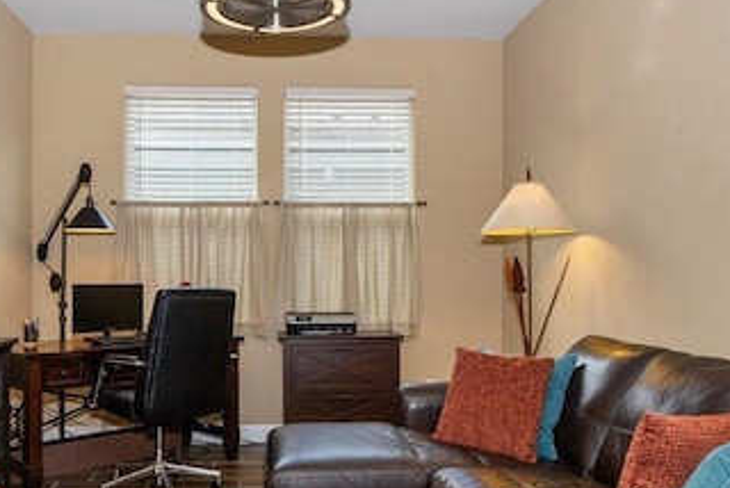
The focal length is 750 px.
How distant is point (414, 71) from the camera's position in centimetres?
531

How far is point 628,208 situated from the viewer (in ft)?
11.8

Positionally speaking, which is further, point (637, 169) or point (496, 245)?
point (496, 245)

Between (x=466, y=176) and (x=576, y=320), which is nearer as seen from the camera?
(x=576, y=320)

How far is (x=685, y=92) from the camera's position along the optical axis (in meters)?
3.12

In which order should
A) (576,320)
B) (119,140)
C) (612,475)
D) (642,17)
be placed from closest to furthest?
(612,475), (642,17), (576,320), (119,140)

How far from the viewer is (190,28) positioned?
4.90 m

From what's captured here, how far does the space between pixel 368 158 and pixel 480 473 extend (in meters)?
2.96

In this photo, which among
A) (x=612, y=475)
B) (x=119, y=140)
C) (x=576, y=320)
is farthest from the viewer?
(x=119, y=140)

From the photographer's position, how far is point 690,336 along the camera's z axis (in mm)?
3107

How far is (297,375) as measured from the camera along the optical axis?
4647 mm

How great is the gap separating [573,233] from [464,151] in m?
1.51

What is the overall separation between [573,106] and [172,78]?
102 inches

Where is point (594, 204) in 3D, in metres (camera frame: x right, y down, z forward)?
(1.14, -0.20, 3.94)

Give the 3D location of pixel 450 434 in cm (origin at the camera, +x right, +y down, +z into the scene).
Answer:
(35, 80, 319)

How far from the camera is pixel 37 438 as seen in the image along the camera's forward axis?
3.64m

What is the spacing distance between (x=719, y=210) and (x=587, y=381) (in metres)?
0.82

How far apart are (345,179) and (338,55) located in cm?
85

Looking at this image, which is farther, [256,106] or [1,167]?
[256,106]

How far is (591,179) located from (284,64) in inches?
88.3

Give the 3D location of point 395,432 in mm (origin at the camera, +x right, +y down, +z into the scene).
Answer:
(123, 818, 3259)

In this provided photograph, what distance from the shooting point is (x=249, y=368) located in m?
5.08

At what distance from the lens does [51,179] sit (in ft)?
16.0
